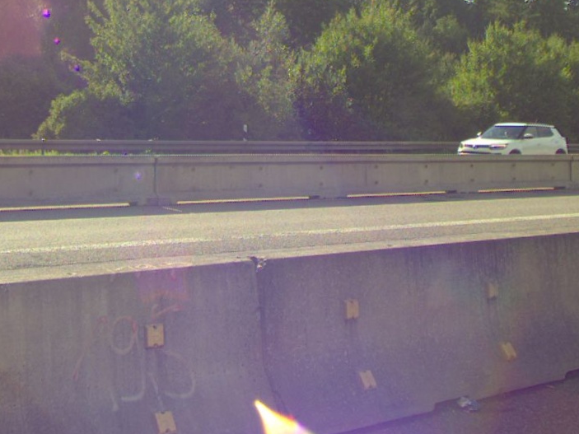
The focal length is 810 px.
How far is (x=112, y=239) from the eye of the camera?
8.61 m

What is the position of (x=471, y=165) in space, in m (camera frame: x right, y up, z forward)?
(3.87, 1.14, 19.10)

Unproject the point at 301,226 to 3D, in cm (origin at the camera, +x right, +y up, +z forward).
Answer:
(11, -10, 1058)

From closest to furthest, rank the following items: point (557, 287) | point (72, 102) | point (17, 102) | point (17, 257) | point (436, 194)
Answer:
point (557, 287) < point (17, 257) < point (436, 194) < point (72, 102) < point (17, 102)

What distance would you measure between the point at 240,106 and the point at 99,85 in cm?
641

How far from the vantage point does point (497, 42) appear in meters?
48.1

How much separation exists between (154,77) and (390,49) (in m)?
13.0

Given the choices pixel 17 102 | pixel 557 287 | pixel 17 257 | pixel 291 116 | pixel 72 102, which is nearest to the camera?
pixel 557 287

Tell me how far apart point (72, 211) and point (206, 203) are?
2.56 meters

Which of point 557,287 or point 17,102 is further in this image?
point 17,102

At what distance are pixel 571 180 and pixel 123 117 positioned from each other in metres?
15.1

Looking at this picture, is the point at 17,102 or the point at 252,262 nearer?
the point at 252,262

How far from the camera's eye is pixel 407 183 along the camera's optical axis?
17.5 m

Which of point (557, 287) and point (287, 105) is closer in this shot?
point (557, 287)

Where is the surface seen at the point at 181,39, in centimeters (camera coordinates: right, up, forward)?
(-400, 642, 3010)

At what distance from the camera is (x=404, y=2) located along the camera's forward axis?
39933 millimetres

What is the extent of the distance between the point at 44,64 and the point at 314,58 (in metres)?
13.8

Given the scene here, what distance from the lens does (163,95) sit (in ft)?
101

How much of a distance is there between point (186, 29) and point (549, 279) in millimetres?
27143

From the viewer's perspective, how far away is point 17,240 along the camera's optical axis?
8.07 m

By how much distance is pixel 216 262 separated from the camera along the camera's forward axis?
25.2ft

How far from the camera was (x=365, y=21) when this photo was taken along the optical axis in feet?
130

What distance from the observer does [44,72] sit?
3945 cm
